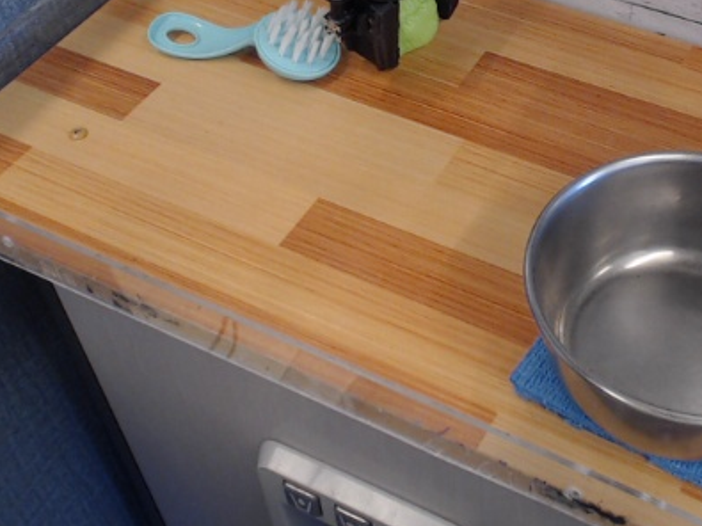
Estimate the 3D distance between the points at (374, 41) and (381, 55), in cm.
1.4
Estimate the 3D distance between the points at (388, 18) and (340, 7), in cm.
2.6
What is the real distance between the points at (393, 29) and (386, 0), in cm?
2.1
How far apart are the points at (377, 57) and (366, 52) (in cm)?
1.5
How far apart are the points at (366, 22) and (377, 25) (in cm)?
0.5
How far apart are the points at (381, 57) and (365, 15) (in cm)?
3.1
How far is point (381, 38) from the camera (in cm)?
48.7
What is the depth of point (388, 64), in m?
0.514
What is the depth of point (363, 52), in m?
0.517
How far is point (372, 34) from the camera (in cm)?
48.4
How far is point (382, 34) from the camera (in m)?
0.487
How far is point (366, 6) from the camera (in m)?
0.472
